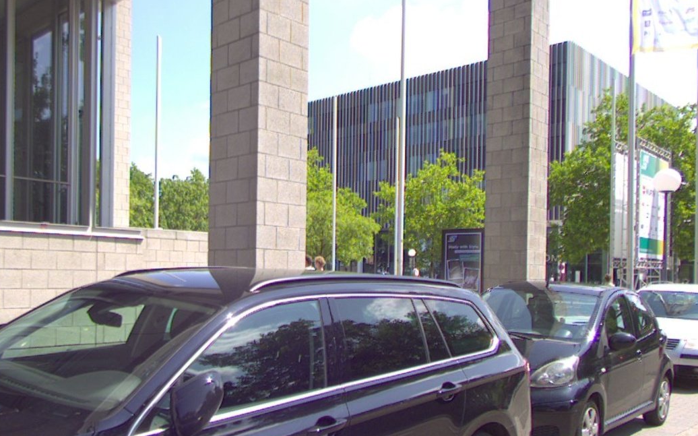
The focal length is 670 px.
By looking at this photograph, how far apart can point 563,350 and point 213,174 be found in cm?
332

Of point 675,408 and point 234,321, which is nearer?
point 234,321

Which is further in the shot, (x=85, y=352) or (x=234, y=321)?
(x=85, y=352)

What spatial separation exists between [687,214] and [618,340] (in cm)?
3575

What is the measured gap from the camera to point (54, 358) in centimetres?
335

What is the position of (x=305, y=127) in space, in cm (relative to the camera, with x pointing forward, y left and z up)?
(624, 42, 80)

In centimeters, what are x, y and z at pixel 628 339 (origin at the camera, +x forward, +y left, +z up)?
(629, -238, -104)

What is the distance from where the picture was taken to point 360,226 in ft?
128

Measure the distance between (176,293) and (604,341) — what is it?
456cm

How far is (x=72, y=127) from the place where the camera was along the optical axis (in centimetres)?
756

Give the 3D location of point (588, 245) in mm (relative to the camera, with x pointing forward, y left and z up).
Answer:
(40023, -12937, -1583)

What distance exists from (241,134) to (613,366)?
3.77 metres

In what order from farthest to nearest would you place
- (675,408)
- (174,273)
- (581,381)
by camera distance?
(675,408) → (581,381) → (174,273)

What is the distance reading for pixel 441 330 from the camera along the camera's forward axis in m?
3.77

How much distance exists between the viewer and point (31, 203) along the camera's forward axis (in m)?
9.54

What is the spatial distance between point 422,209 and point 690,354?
4005 cm

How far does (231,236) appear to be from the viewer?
5.86m

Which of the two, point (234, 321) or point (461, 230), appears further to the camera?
point (461, 230)

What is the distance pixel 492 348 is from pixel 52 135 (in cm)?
634

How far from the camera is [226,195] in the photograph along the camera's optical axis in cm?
595

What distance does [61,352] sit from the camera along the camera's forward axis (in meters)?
3.39

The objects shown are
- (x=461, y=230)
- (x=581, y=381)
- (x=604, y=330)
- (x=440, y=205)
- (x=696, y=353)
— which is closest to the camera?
(x=581, y=381)

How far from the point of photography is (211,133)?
603 cm
